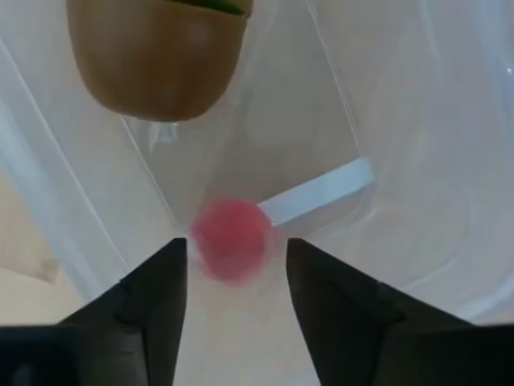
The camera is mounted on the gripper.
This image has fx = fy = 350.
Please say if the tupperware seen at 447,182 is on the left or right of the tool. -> right
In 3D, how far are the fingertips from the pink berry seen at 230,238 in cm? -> 3.2
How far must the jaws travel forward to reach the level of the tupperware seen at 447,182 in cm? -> 4.0
